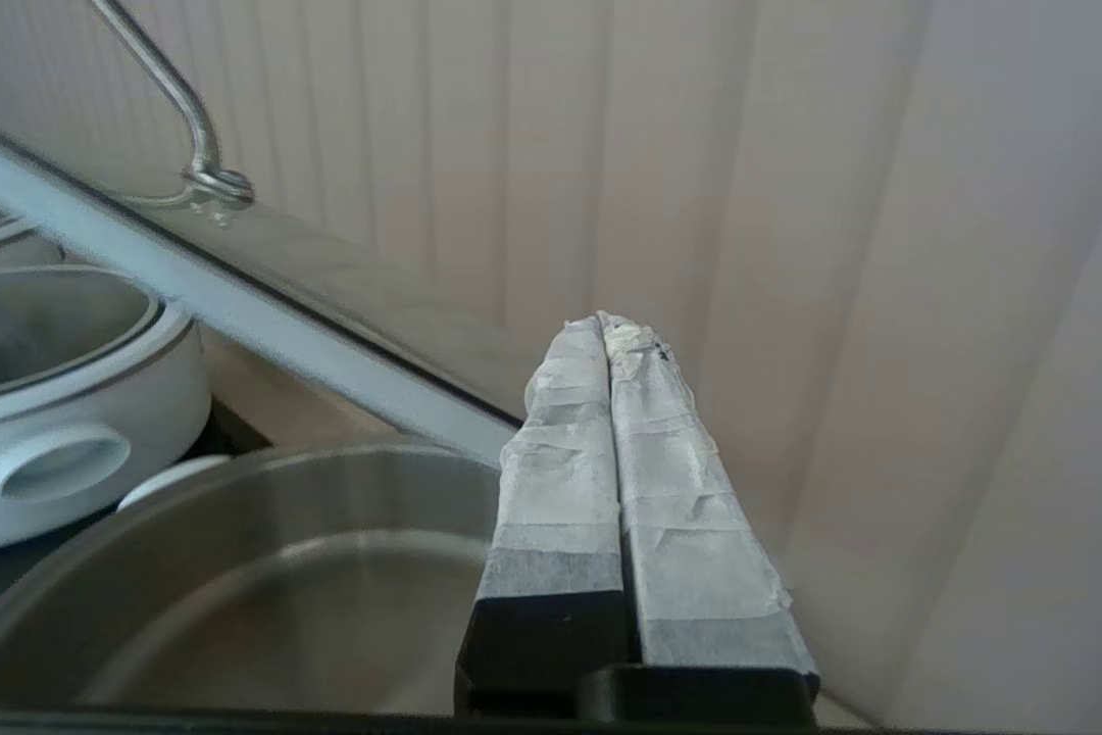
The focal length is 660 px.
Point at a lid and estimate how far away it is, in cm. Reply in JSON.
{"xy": [2, 328], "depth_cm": 65.9}
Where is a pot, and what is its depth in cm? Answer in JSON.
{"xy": [265, 593], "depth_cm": 41.6}
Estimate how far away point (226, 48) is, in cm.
58.7
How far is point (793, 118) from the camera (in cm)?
28.3
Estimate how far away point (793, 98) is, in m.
0.280
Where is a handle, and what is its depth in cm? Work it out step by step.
Location: (61, 460)
Edges: (49, 430), (71, 496)
Apparent size = √((71 − 49)² + (496 − 430)²) = 70 px
Real size ≈ 5.0 cm
Depth = focal length × real size ÷ apparent size = 660 × 5.0 ÷ 70 = 47.1 cm
